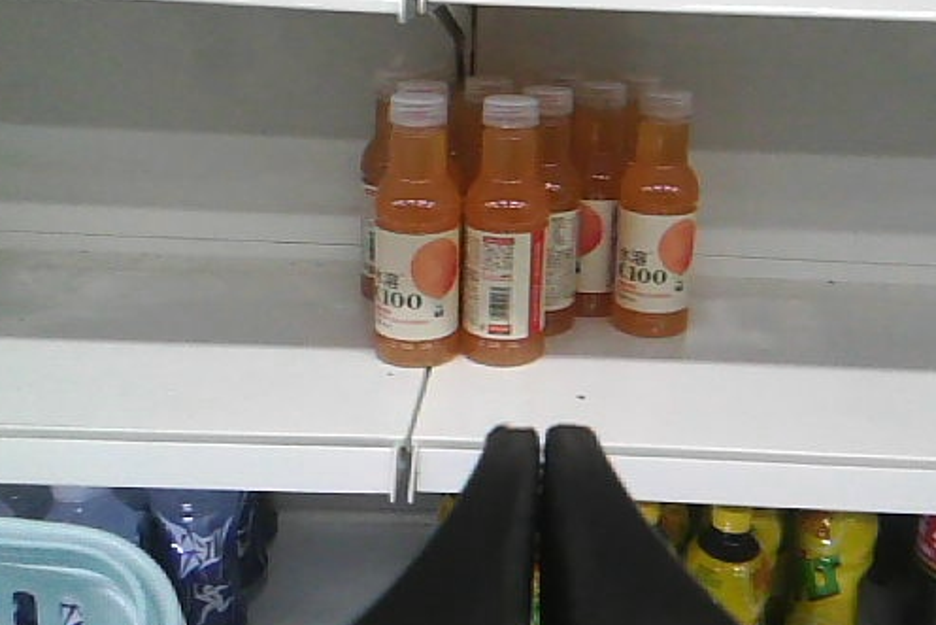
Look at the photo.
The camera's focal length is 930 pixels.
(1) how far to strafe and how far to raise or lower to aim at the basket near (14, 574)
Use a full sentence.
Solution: Lining up the fingers on the basket near (14, 574) means moving them 18.5 cm left and 15.3 cm down.
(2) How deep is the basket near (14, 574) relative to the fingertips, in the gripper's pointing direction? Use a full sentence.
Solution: Along the gripper's pointing direction, the basket near (14, 574) lies ahead of the fingertips by 17.2 cm.
